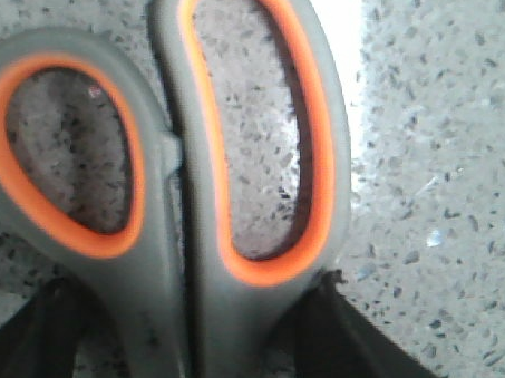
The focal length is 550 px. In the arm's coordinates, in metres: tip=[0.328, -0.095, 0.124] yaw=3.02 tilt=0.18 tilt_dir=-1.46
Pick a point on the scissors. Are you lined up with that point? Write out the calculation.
Scissors: at (194, 341)
Where the gripper would land: (187, 319)
Error right in the image ≈ 0.002 m
Error up in the image ≈ -0.005 m
Image right, in the arm's axes = (cos(yaw), sin(yaw)) = (cos(3.02), sin(3.02)) = (-0.993, 0.121)
Image up, in the arm's axes = (-sin(yaw), cos(yaw)) = (-0.121, -0.993)
Move = error right × image right + error up × image up = 0.002 × (-0.993, 0.121) + (-0.005) × (-0.121, -0.993) = (-0.001, 0.005) m
Goal = tip + move = (0.328, -0.095) + (-0.001, 0.005) = (0.327, -0.090) m
Distance to move = √((-0.001)² + 0.005²) = 0.005 m
Lined up (within 0.02 m)? 0.005 < 0.02, so yes
